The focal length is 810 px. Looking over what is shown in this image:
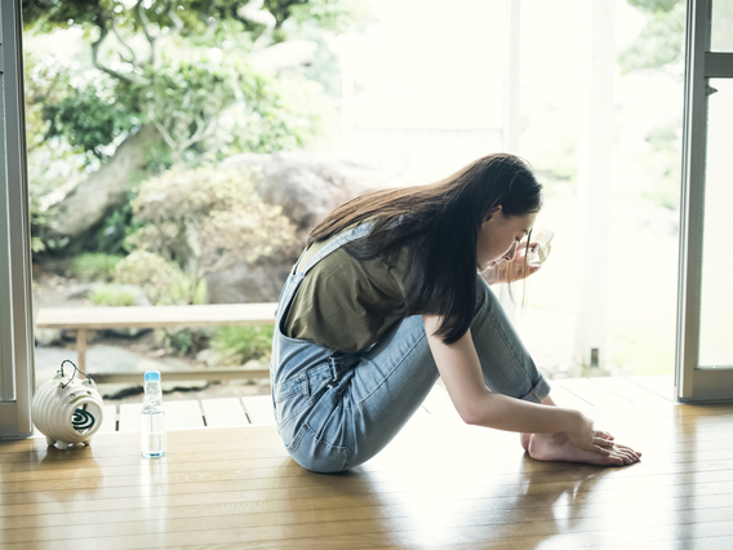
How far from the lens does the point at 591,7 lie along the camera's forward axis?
12.9 feet

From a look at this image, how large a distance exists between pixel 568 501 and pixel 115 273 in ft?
14.9

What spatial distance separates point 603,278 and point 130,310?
2438 mm

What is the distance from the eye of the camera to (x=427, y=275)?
163 centimetres

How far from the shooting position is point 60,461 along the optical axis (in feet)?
7.12

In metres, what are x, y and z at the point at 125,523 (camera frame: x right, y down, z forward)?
(-0.52, 0.54, 1.75)

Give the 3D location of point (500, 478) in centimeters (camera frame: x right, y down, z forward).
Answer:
(33, 51, 200)

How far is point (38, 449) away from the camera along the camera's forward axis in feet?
7.45

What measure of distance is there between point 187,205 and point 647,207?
3452 millimetres

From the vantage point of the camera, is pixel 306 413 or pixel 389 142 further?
pixel 389 142

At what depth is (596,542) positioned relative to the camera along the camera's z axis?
64.1 inches

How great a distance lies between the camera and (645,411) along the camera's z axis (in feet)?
8.59

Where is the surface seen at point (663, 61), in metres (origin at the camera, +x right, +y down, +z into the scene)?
(2.14, -1.54, 5.75)

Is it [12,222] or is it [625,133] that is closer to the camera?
[12,222]

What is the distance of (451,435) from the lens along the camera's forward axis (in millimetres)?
2370

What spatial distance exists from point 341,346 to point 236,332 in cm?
369

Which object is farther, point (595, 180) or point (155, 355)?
point (155, 355)

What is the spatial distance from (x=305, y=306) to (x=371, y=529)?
1.63ft

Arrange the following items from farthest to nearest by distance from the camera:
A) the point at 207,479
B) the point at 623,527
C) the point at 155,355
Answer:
the point at 155,355, the point at 207,479, the point at 623,527

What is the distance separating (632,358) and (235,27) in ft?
12.1

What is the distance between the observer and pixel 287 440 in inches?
77.2

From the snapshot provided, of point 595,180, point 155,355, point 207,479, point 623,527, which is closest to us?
point 623,527

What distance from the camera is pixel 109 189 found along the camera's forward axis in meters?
5.84
